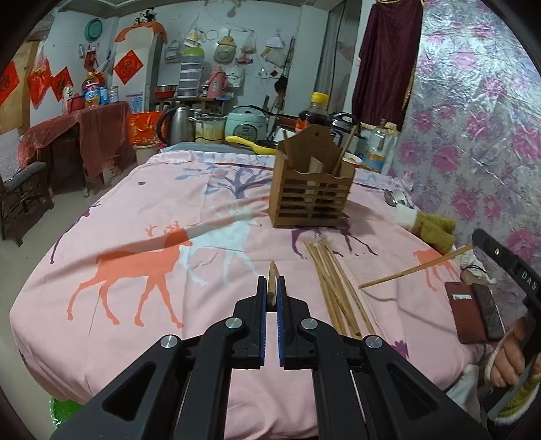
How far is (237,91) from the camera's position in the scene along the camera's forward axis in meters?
2.08

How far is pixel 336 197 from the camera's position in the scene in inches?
15.41

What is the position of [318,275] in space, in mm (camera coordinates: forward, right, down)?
(312, 72, 70)

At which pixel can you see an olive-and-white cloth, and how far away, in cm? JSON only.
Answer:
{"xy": [429, 225], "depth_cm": 41.8}

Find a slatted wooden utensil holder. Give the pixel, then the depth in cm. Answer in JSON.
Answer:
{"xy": [313, 190], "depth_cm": 37.1}

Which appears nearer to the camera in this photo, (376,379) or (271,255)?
(376,379)

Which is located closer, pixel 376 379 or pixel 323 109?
pixel 376 379

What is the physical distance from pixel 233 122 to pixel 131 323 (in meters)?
0.97

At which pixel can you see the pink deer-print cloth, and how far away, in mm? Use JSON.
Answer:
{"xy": [152, 237], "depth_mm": 295}

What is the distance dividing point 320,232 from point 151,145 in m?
1.95

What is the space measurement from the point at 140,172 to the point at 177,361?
0.63m

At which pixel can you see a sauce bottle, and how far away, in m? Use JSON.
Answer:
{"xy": [314, 115], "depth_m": 0.368}

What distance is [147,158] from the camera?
1.73 m

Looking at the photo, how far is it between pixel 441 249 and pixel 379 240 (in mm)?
194

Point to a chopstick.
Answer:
(272,276)

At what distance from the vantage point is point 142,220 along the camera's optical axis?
1.112 ft

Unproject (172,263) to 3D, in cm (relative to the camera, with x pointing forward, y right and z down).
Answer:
(27.8, -14.5, 4.9)

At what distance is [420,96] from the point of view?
0.55m

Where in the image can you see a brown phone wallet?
(473, 311)

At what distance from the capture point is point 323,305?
0.27 meters

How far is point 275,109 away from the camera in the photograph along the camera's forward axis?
219.2 centimetres

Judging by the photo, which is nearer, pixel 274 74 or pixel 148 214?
pixel 148 214

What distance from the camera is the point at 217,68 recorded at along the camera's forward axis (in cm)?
163.5
